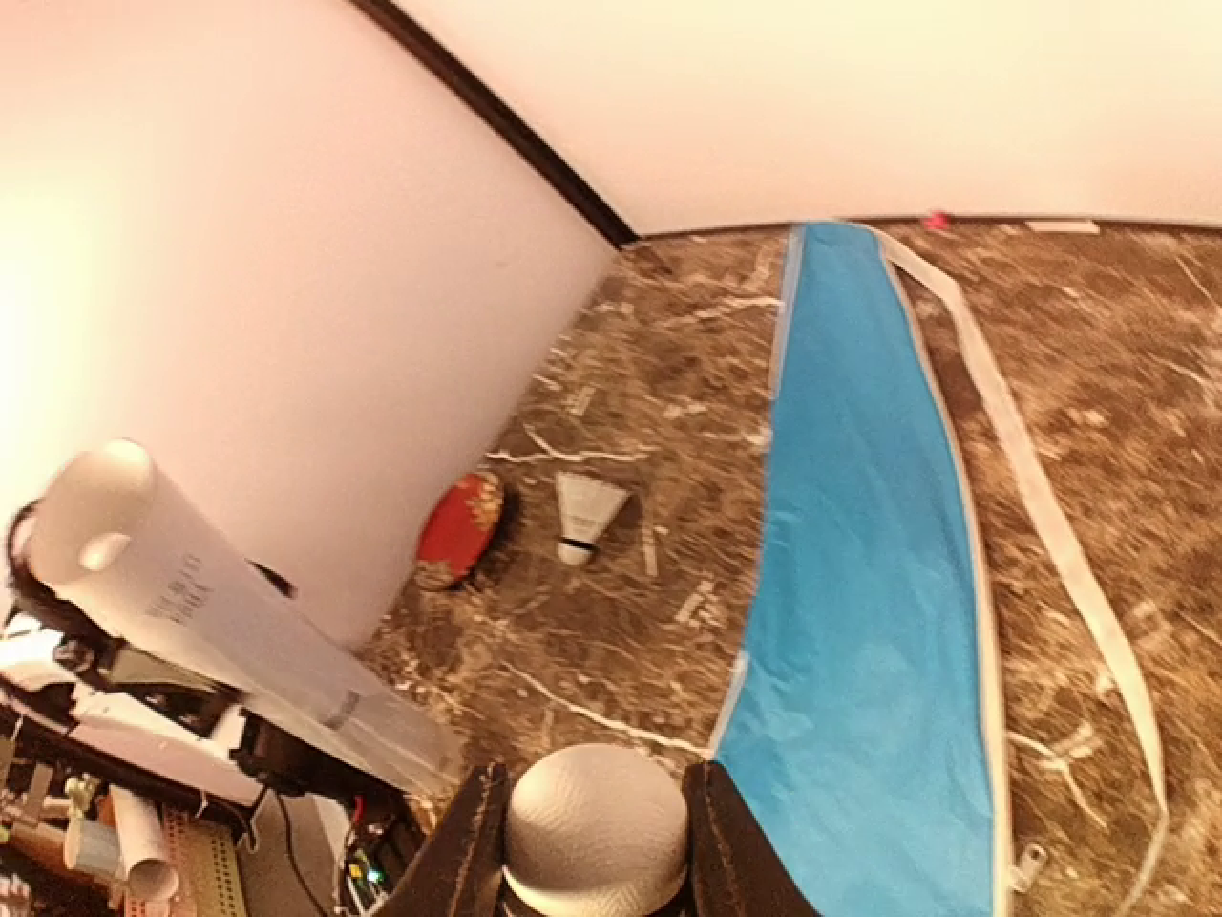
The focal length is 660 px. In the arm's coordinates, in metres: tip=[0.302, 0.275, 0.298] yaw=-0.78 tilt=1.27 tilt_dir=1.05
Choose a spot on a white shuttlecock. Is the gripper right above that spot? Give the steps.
White shuttlecock: at (596, 820)
Where the gripper would land: (596, 792)
Offset right in the picture ≈ 0.008 m
Offset up in the picture ≈ -0.006 m
Picture right, in the arm's axes = (cos(yaw), sin(yaw)) = (cos(-0.78), sin(-0.78)) = (0.711, -0.703)
Picture up, in the arm's axes = (-sin(yaw), cos(yaw)) = (0.703, 0.711)
Move = offset right · picture right + offset up · picture up = 0.008 · (0.711, -0.703) + (-0.006) · (0.703, 0.711) = (0.001, -0.010) m
Goal = tip + move = (0.302, 0.275) + (0.001, -0.010) = (0.303, 0.265) m
Distance to move = √(0.001² + (-0.010)²) = 0.010 m
Lined up (within 0.02 m)? 0.010 < 0.02, so yes
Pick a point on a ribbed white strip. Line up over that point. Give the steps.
Ribbed white strip: at (1051, 520)
Where the gripper would land: (596, 792)
Offset right in the picture ≈ 0.105 m
Offset up in the picture ≈ 0.164 m
Picture right, in the arm's axes = (cos(yaw), sin(yaw)) = (cos(-0.78), sin(-0.78)) = (0.711, -0.703)
Picture up, in the arm's axes = (-sin(yaw), cos(yaw)) = (0.703, 0.711)
Move = offset right · picture right + offset up · picture up = 0.105 · (0.711, -0.703) + 0.164 · (0.703, 0.711) = (0.190, 0.043) m
Goal = tip + move = (0.302, 0.275) + (0.190, 0.043) = (0.492, 0.318) m
Distance to move = √(0.190² + 0.043²) = 0.195 m
Lined up before the move (within 0.02 m)? 0.195 ≥ 0.02, so no
